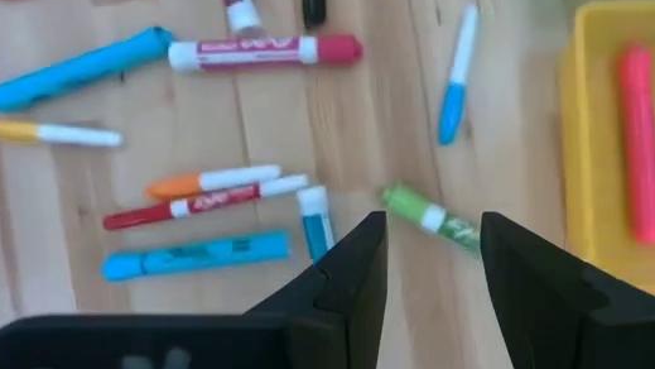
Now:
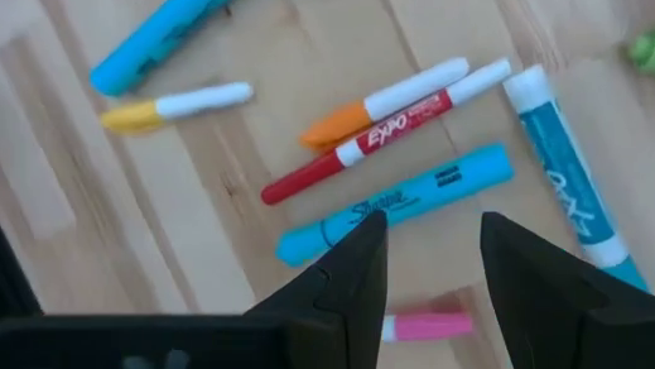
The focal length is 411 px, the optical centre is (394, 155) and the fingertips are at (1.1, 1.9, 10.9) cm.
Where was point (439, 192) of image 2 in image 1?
[232, 255]
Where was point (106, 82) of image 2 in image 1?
[0, 100]
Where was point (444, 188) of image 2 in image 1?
[236, 253]
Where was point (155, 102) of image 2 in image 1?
[39, 126]
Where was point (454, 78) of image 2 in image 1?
[267, 178]
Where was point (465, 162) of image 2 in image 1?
[256, 238]
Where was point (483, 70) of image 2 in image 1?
[288, 178]
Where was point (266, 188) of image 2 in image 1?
[109, 217]
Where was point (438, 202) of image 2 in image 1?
[230, 261]
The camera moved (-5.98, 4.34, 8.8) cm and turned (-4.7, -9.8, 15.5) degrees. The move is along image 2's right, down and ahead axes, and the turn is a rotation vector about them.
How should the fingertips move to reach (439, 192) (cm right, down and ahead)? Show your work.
In image 1: (232, 255)
Lens distortion: small
Corrected for the turn = (232, 255) rotated by (4.7, 9.8, -15.5) degrees = (336, 244)
Shift in x = 336 - 439 = -103 px
Pixels from centre = 336 - 394 = -58 px
Depth = (focal length · move right - pixels from centre · move ahead) / shift = (411 · (-5.98) - (-58) · 8.8) / (-103) = (-2457.78 - (-510.4)) / (-103) = -1947.38 / (-103) = 18.9 cm
Right of the camera = (x - centre x) · depth / focal length = (439 - 394) · 18.9 / 411 = 2.1 cm
Down from the camera = (y - centre y) · depth / focal length = (192 - 155) · 18.9 / 411 = 1.7 cm
Offset = (right, down, depth) - fingertips = (2.1, 1.7, 18.9) - (1.1, 1.9, 10.9) = (1.0, -0.2, 8.0) cm
Is that point where the fingertips would close? no
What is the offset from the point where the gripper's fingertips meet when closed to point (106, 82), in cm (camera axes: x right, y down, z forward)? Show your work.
In image 1: (0, 100)
Lens distortion: small
Corrected for the turn = (0, 100) rotated by (4.7, 9.8, -15.5) degrees = (111, 161)
Shift in y = 161 - 82 = 79 px
Pixels from centre = 161 - 155 = 6 px
Depth = (focal length · move down - pixels from centre · move ahead) / shift = (411 · 4.34 - 6 · 8.8) / 79 = (1783.74 - 52.8) / 79 = 1730.94 / 79 = 21.9 cm
Right of the camera ≈ -15.6 cm
Down from the camera ≈ -3.9 cm
Offset = (right, down, depth) - fingertips = (-15.6, -3.9, 21.9) - (1.1, 1.9, 10.9) = (-16.7, -5.8, 11.0) cm
Is that point where the fingertips would close? no
